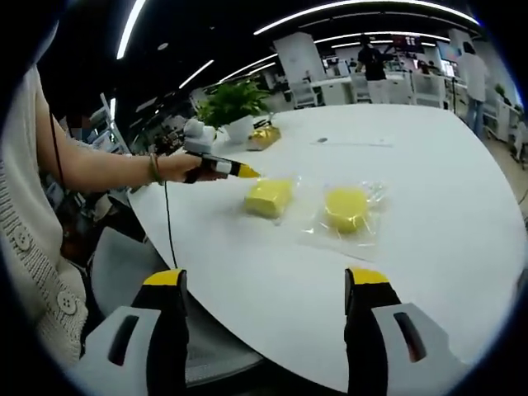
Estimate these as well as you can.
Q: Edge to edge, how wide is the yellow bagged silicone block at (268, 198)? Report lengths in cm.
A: Roughly 9.5 cm
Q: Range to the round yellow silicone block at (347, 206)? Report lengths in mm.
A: Roughly 261 mm
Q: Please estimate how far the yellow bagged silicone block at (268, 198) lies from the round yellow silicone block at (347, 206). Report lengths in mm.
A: Roughly 157 mm
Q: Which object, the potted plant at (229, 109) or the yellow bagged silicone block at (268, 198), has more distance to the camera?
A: The potted plant
